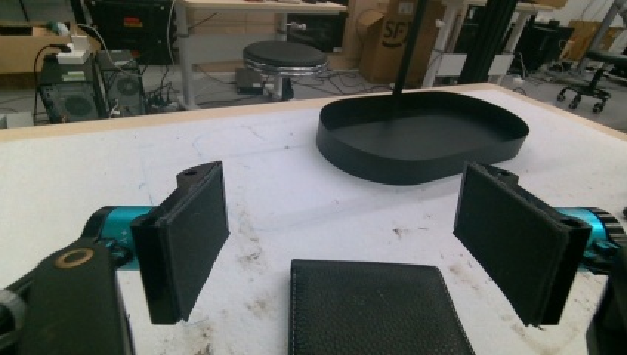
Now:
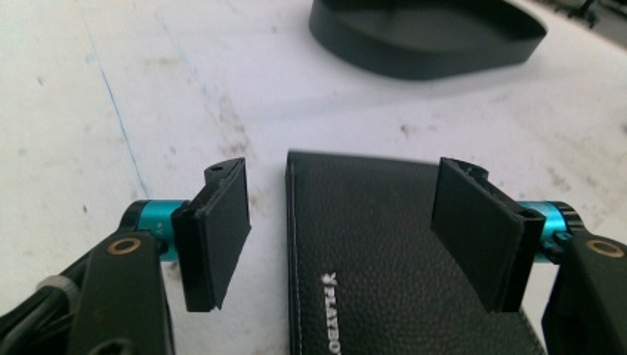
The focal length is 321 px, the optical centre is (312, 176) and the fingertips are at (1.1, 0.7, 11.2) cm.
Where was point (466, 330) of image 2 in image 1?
out of view
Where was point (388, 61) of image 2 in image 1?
[381, 171]
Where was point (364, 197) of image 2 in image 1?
[354, 299]
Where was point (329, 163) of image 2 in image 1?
[327, 269]
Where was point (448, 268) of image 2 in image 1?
out of view
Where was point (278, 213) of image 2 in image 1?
[282, 316]
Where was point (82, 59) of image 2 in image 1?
[136, 187]
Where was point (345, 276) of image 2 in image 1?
out of view
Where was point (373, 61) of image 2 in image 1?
[369, 170]
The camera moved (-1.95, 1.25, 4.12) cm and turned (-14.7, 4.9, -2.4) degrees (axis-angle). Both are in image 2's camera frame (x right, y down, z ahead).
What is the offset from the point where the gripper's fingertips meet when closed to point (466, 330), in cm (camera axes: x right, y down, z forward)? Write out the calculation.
In image 1: out of view, so can't triangulate
Depth ≈ 12.1 cm
Right of the camera = (x - centre x) · depth / focal length = (466 - 312) · 12.1 / 321 = 5.8 cm
Down from the camera = (y - centre y) · depth / focal length = (330 - 176) · 12.1 / 321 = 5.8 cm
Offset = (right, down, depth) - fingertips = (5.8, 5.8, 12.1) - (1.1, 0.7, 11.2) = (4.7, 5.1, 0.9) cm
Between the fingers? no
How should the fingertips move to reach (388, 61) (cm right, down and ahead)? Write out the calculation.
In image 1: (381, 171)
Lens distortion: small
Without the rotation = (381, 171) rotated by (14.7, -4.9, 2.4) degrees = (356, 90)
Parallax in x = 356 - 388 = -32 px
Pixels from centre = 356 - 312 = 44 px
Depth = (focal length · move right - pixels from centre · move ahead) / parallax = (321 · (-1.95) - 44 · 4.12) / (-32) = (-625.95 - 181.28) / (-32) = -807.23 / (-32) = 25.2 cm
Right of the camera = (x - centre x) · depth / focal length = (388 - 312) · 25.2 / 321 = 6.0 cm
Down from the camera = (y - centre y) · depth / focal length = (61 - 176) · 25.2 / 321 = -9.0 cm
Offset = (right, down, depth) - fingertips = (6.0, -9.0, 25.2) - (1.1, 0.7, 11.2) = (4.9, -9.7, 14.0) cm
Between the fingers? no
